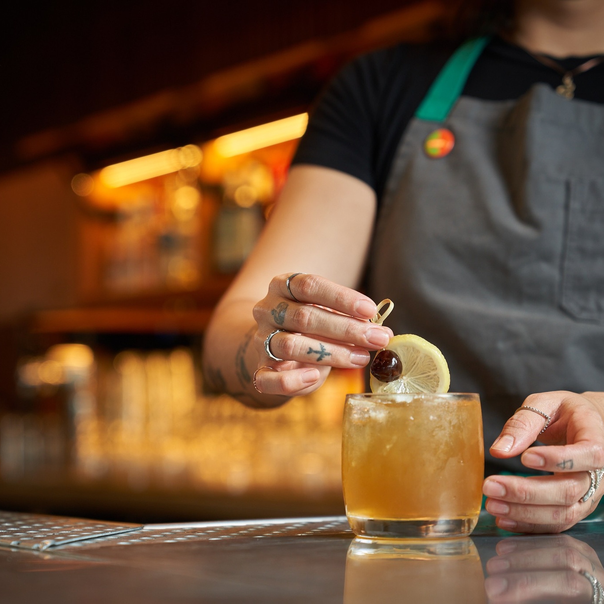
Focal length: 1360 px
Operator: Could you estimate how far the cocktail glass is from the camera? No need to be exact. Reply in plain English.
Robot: It's roughly 86 centimeters from the lens.
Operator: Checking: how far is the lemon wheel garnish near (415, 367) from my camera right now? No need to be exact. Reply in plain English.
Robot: I'd estimate 90 centimeters.
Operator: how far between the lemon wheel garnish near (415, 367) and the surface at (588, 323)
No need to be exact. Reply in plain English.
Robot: I get 30 centimeters.
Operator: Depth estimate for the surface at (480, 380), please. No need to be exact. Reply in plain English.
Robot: It's about 115 centimeters away.
